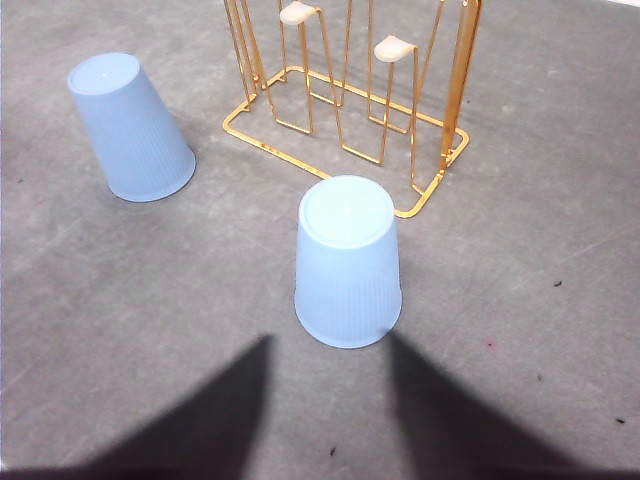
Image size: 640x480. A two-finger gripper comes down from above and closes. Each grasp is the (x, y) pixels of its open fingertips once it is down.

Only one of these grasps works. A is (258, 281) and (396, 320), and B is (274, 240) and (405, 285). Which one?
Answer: B

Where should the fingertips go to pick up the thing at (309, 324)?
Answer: [[281, 253], [412, 251]]

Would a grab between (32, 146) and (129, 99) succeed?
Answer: No

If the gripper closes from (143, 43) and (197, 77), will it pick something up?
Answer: No

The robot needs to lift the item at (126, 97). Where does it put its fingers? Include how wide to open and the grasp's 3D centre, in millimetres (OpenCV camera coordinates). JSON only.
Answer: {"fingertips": [[70, 128], [171, 92]], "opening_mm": 83, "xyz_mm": [-168, -105, 370]}

